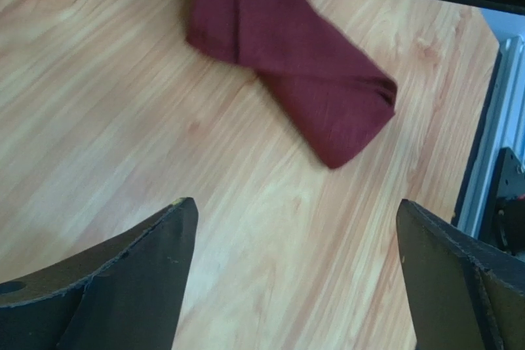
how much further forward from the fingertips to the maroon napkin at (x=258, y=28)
15.4 centimeters
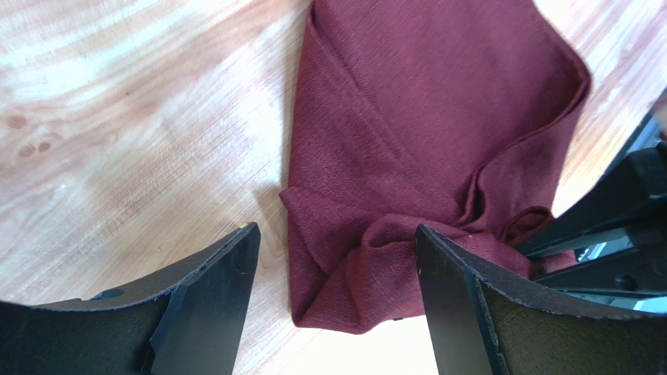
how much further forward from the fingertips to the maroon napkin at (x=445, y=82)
10.9 centimeters
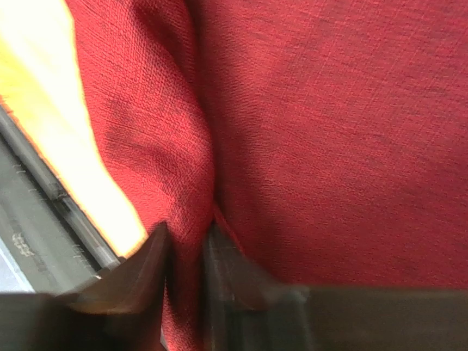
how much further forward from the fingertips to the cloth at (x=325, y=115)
1.0 centimeters
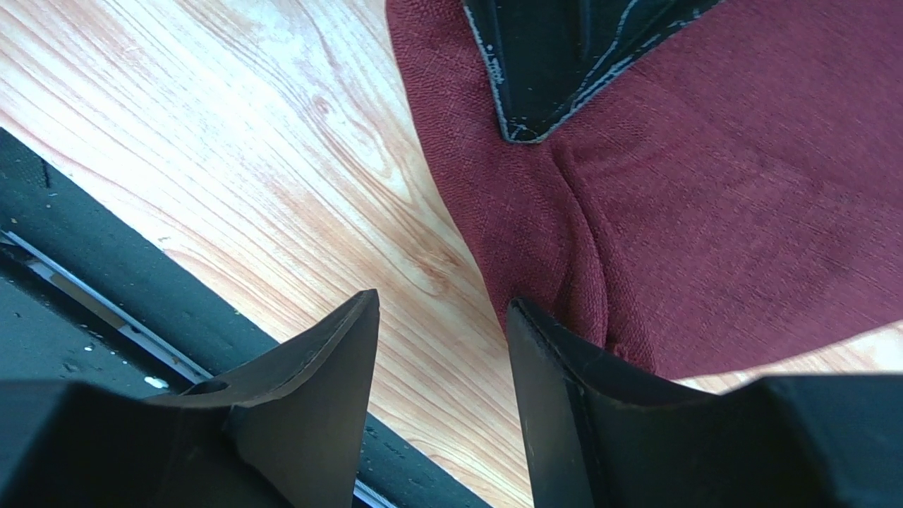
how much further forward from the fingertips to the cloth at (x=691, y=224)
3.4 centimeters
